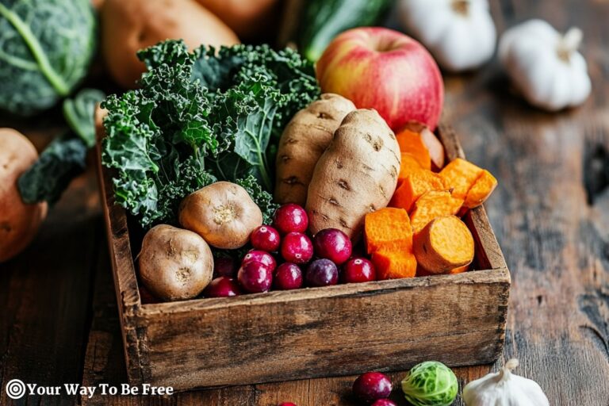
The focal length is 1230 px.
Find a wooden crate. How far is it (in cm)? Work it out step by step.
Position in the image: (312, 319)
Edge pixels: (121, 329), (505, 310)
Size in pixels = √((505 − 121)² + (329 − 310)²) = 384 px
Real size ≈ 22.2 cm
Distance = focal length × real size ÷ size in pixels = 1230 × 22.2 ÷ 384 = 71.1 cm
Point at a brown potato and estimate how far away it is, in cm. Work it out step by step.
Position in the image: (221, 215)
Edge pixels: (180, 207), (262, 223)
Size in pixels = √((262 − 180)² + (223 − 207)²) = 84 px
Real size ≈ 4.9 cm
Distance = focal length × real size ÷ size in pixels = 1230 × 4.9 ÷ 84 = 71.8 cm
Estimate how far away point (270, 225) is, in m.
0.758
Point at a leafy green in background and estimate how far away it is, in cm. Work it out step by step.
Position in the image: (201, 123)
Edge pixels: (114, 178), (309, 63)
Size in pixels = √((309 − 114)² + (178 − 63)²) = 226 px
Real size ≈ 13.9 cm
Distance = focal length × real size ÷ size in pixels = 1230 × 13.9 ÷ 226 = 75.7 cm
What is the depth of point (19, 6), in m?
0.954
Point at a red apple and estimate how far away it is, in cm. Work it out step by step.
Position in the image: (383, 74)
Edge pixels: (326, 49), (442, 101)
Size in pixels = √((442 − 326)² + (101 − 49)²) = 127 px
Real size ≈ 8.7 cm
Distance = focal length × real size ÷ size in pixels = 1230 × 8.7 ÷ 127 = 84.3 cm
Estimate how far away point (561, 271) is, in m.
0.847
